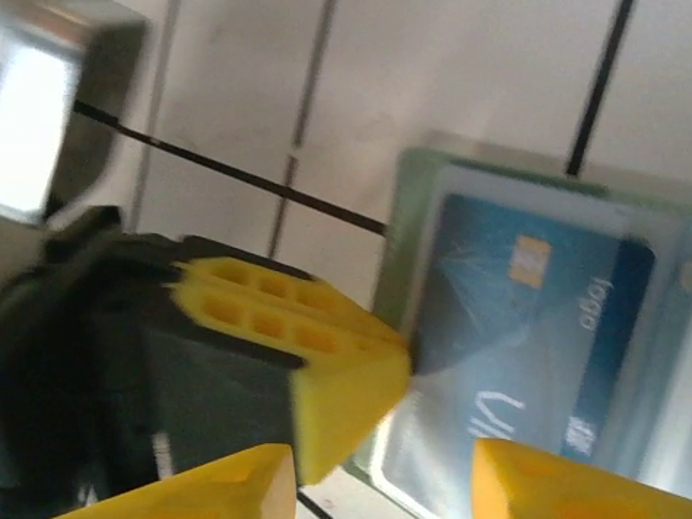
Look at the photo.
In the photo, the blue credit card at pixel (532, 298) is found to the right of the gripper.
The blue credit card has a depth from the camera of 5 inches.
